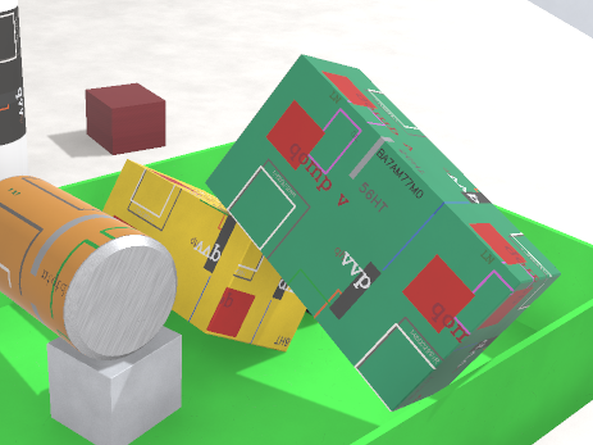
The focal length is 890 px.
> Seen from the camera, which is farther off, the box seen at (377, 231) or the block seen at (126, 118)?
The block
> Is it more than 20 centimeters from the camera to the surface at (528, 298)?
Yep
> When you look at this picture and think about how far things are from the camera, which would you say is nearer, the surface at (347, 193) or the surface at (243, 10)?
The surface at (347, 193)
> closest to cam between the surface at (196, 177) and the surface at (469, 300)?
The surface at (469, 300)
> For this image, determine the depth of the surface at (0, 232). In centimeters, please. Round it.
Approx. 47 centimeters
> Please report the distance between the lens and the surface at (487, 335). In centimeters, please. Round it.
Approx. 44 centimeters
